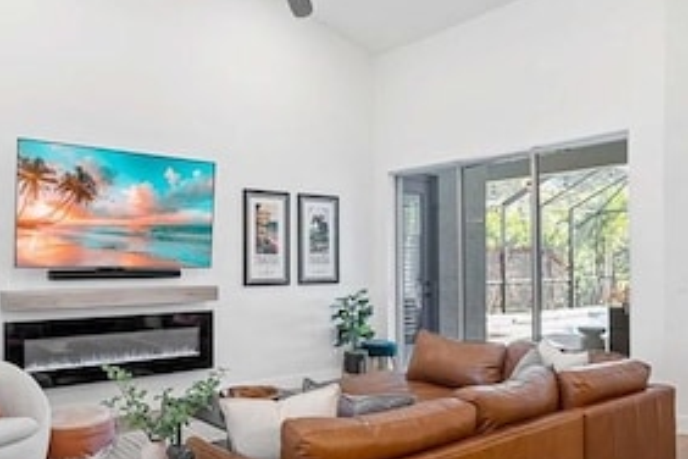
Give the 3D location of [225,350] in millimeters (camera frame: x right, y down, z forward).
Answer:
(-1183, 1203, 5779)

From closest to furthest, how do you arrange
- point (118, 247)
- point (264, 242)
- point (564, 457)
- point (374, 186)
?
point (564, 457) < point (118, 247) < point (264, 242) < point (374, 186)

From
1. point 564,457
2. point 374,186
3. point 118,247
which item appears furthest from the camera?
point 374,186

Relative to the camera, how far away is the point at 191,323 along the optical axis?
5.48 m

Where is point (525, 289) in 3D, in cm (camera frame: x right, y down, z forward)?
(171, 61, 601)

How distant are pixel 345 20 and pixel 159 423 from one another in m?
5.49

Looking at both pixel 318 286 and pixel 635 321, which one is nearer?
pixel 635 321

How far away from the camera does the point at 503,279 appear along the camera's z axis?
627 cm

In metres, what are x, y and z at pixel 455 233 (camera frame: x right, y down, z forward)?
(1.17, 0.08, 6.80)

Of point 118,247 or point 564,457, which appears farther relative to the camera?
point 118,247

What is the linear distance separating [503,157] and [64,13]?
165 inches

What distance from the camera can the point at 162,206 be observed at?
5322 millimetres

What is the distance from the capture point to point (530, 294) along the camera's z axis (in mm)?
5953

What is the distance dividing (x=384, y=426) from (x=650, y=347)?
355 cm

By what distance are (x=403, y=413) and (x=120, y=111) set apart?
13.2 ft

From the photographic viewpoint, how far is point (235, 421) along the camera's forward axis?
7.35 ft

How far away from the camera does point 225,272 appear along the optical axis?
19.2ft

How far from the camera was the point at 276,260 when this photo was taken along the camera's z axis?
6.26 m

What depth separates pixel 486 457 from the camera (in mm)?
2468

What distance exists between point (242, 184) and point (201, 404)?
4057 millimetres

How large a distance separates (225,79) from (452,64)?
2.35 meters

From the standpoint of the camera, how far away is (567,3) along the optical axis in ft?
18.5

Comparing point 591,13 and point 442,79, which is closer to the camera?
point 591,13
